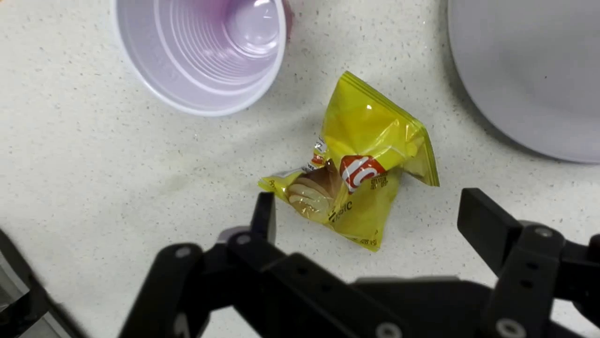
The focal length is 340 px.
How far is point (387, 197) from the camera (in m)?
0.302
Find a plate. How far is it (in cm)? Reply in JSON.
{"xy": [526, 41], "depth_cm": 25.7}
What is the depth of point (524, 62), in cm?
26.3
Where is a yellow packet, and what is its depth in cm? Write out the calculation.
Position in the image: (373, 143)
Opposite edges: (318, 222), (405, 111)
Apparent size = √((405 - 318)² + (222 - 111)²) = 141 px
Actual size ≈ 10.7 cm
Distance = focal length · actual size / apparent size = 340 · 10.7 / 141 = 25.8 cm
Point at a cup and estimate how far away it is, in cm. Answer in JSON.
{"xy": [203, 46], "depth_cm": 24.8}
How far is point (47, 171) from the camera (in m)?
0.378
